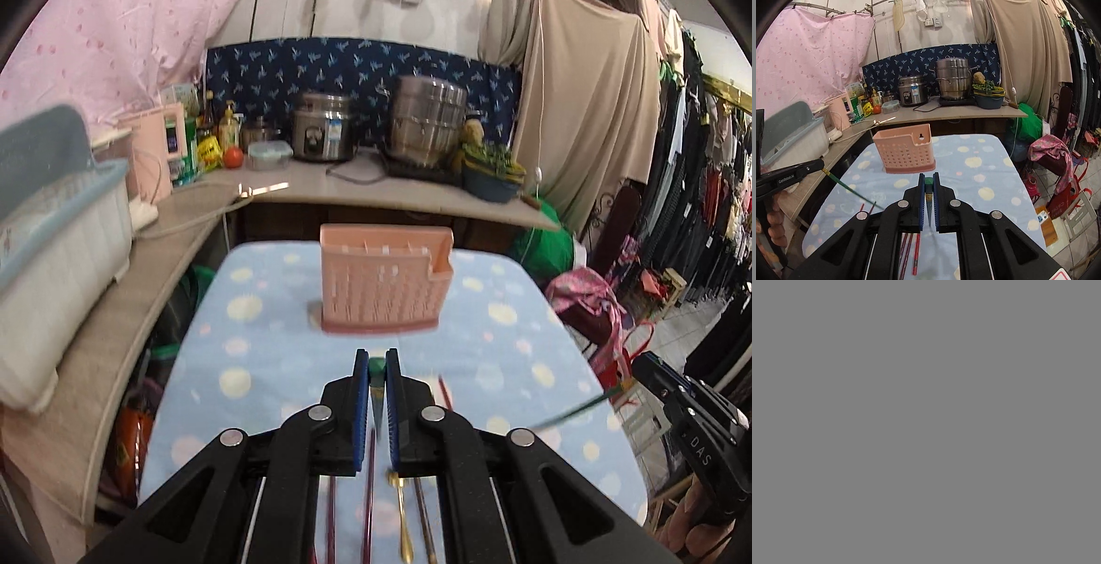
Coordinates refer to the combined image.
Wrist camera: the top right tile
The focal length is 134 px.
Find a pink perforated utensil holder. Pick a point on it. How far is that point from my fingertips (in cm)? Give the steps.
Where the fingertips would meet: pixel (930, 181), depth ~ 12.9 cm
Pink perforated utensil holder: pixel (905, 149), depth ~ 41.1 cm
Ahead = object depth - fingertip depth = 41.1 - 12.9 = 28.2 cm
Right of the fingertips ~ -7.7 cm
Down from the fingertips ~ -2.4 cm
Straight-line distance = sqrt(ahead**2 + right**2 + down**2) = sqrt(28.2**2 + (-7.7)**2 + (-2.4)**2) = 29.3 cm
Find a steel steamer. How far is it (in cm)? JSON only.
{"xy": [953, 77], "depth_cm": 84.6}
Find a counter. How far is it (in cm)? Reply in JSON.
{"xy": [950, 113], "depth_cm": 84.4}
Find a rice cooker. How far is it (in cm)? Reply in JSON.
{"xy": [912, 90], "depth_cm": 101.4}
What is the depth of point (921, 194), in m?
0.086
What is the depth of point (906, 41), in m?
1.094
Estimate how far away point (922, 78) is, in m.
1.030
